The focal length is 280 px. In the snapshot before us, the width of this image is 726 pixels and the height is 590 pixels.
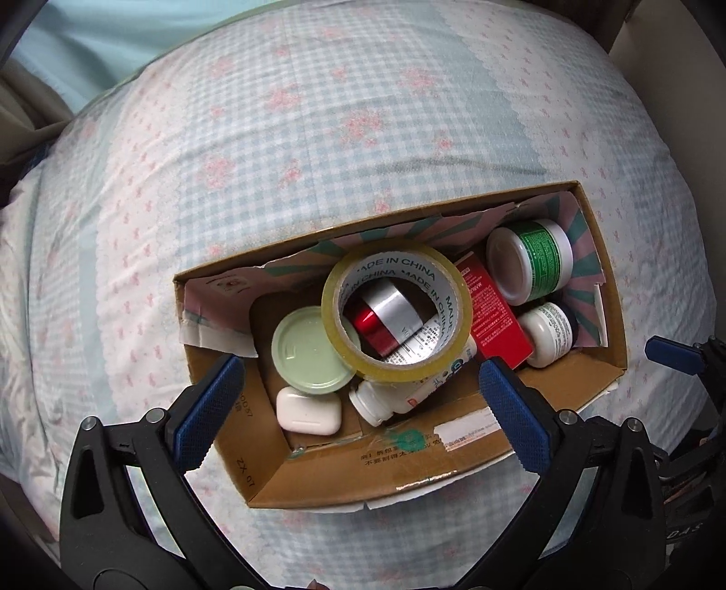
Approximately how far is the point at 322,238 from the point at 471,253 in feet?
0.411

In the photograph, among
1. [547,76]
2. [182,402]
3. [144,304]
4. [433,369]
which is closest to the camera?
[182,402]

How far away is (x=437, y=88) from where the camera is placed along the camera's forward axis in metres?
0.282

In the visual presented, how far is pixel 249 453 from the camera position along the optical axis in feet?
0.546

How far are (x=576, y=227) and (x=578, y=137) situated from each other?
222 mm

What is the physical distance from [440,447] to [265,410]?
0.149m

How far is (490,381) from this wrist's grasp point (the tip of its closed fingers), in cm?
6.1

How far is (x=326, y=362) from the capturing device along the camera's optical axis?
204 millimetres

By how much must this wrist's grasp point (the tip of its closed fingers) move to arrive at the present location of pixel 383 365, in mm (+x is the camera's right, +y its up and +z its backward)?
(12, -18, -31)

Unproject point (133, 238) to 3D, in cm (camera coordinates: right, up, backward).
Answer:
(-29.7, 5.0, -26.7)

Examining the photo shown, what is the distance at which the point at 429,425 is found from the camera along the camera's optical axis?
20.0 centimetres

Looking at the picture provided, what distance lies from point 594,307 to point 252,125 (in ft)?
1.324

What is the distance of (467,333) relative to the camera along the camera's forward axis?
0.548 ft

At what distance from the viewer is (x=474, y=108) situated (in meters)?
0.277

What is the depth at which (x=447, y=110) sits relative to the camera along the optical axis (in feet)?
0.906

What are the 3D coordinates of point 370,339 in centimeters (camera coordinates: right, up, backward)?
(0.5, -4.6, -20.5)

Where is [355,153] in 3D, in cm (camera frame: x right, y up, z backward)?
(-0.9, 12.8, -27.0)

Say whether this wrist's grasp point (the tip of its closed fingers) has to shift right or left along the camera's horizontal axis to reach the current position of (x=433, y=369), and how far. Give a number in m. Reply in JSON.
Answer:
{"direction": "right", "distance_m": 0.043}

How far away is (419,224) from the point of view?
0.177 m

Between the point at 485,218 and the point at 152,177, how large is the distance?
394 mm

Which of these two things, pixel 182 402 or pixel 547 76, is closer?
pixel 182 402

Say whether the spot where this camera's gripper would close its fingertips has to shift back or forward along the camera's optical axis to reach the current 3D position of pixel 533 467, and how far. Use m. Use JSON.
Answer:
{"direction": "back", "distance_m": 0.073}

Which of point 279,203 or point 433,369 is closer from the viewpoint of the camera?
point 433,369

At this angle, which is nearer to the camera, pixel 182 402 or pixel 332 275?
pixel 182 402

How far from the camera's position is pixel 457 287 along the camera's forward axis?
0.177 meters

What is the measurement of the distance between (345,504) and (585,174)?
17.29 inches

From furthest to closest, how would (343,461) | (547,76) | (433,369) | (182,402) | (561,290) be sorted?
1. (547,76)
2. (561,290)
3. (343,461)
4. (433,369)
5. (182,402)
